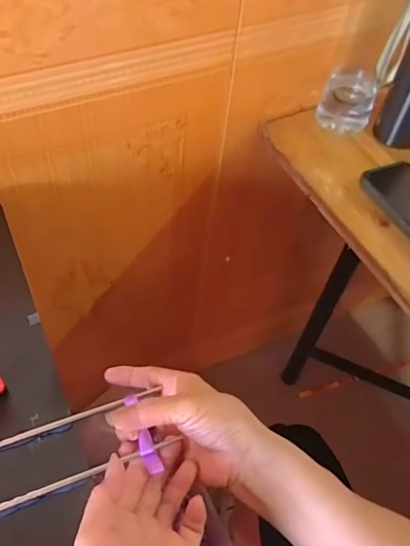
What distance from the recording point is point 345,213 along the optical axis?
0.599 m

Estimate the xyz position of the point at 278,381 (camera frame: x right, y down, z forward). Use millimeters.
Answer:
(192, 291, 1279)

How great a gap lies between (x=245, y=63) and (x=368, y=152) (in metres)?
0.194

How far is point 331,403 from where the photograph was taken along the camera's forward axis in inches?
50.85

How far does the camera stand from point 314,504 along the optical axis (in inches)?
13.52

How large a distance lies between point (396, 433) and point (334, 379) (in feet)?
0.676

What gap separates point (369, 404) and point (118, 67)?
105.6cm

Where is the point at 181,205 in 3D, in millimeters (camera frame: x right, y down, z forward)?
(-37, -99, 760)

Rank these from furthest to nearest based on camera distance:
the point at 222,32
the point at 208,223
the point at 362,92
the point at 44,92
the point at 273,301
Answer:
the point at 273,301 > the point at 208,223 > the point at 362,92 > the point at 222,32 > the point at 44,92

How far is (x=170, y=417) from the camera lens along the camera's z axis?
346mm

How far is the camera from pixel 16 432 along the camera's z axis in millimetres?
373

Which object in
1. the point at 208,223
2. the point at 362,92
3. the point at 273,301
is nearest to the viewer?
the point at 362,92

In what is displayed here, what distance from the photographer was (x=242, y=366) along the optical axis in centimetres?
123.8

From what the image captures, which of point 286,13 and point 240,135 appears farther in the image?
point 240,135

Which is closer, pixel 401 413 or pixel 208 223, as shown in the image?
pixel 208 223

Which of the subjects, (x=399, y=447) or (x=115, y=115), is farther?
(x=399, y=447)

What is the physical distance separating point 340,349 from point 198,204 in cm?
89.6

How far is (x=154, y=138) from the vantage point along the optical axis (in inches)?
25.12

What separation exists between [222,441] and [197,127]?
17.31 inches

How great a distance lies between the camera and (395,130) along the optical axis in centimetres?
68.4

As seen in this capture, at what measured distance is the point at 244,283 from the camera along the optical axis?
104.4 centimetres

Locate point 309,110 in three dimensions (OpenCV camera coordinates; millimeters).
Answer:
(141, -220, 717)

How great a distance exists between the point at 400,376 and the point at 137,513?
121.1 centimetres
